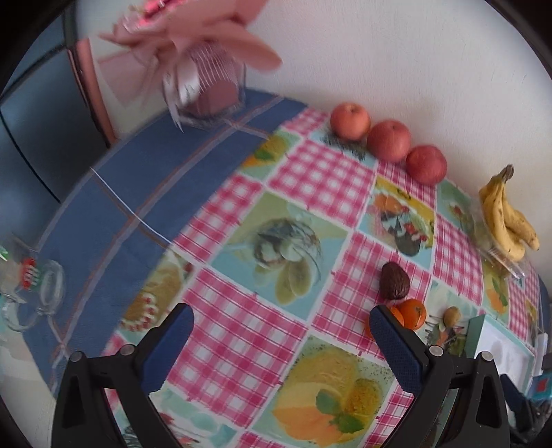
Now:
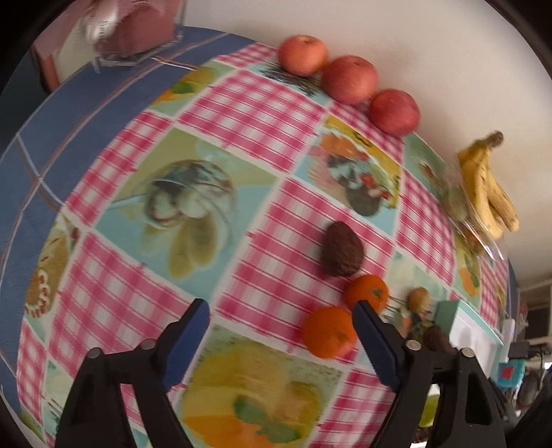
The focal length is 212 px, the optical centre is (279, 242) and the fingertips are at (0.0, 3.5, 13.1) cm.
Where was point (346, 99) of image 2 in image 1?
[388, 159]
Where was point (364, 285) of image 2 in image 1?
[409, 306]
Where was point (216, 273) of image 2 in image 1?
[311, 299]
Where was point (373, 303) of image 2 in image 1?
[414, 319]
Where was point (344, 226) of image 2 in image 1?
[394, 265]
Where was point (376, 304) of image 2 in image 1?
[415, 320]
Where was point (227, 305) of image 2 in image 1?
[318, 322]
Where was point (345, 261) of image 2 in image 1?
[397, 289]
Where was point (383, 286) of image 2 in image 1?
[422, 307]
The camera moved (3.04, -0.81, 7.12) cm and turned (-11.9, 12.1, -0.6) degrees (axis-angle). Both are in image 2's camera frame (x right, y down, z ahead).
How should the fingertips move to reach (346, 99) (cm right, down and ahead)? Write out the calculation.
Match in image 1: (388, 159)
Lens distortion: too large to triangulate
Depth by eye ~ 22.1 cm
Right of the camera ~ 8.8 cm
Down from the camera ~ -18.9 cm
From the fingertips = (right, down, depth) - fingertips = (8.8, -18.9, 22.1) - (0.0, 3.5, 13.1) = (8.8, -22.4, 9.0) cm
Is that point where the fingertips would close? no
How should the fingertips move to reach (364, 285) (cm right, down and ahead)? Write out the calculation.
Match in image 1: (409, 306)
Lens distortion: too large to triangulate
Depth by eye ~ 14.4 cm
Right of the camera ~ 6.2 cm
Down from the camera ~ 3.1 cm
From the fingertips = (right, down, depth) - fingertips = (6.2, 3.1, 14.4) - (0.0, 3.5, 13.1) = (6.2, -0.4, 1.3) cm
Is that point where the fingertips would close? no
